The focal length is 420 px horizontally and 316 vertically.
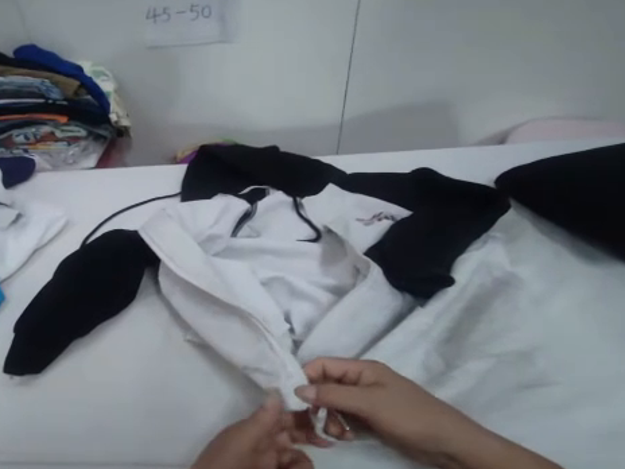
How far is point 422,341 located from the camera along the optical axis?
491mm

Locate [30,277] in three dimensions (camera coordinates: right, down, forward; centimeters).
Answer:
(-42.3, 8.8, 54.9)

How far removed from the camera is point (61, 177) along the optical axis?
2.742ft

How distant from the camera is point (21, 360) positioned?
1.309ft

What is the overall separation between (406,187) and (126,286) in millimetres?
528

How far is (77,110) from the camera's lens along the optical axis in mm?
1062

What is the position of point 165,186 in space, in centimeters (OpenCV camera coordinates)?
(-30.8, -13.7, 84.8)

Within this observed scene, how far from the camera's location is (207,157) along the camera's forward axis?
0.912 m

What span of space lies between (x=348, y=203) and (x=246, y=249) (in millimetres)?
229

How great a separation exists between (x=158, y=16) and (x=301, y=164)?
0.847m

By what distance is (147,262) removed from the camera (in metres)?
0.553

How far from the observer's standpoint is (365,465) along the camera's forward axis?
377 mm

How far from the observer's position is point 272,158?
3.011ft

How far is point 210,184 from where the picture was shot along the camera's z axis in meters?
0.821

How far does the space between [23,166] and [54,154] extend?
252 millimetres

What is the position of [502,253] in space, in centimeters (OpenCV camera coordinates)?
(23.1, 3.3, 64.0)
